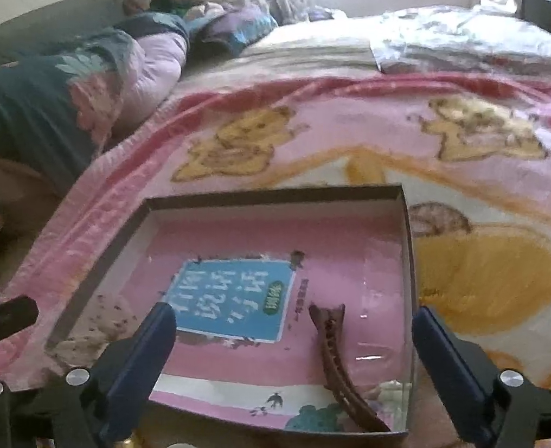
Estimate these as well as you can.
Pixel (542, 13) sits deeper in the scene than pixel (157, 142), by 791 mm.
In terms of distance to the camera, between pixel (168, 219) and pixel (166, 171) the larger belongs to pixel (166, 171).
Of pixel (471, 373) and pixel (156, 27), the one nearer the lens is pixel (471, 373).
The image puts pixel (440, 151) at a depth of 382 mm.
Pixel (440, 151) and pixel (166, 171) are 409 mm apart.
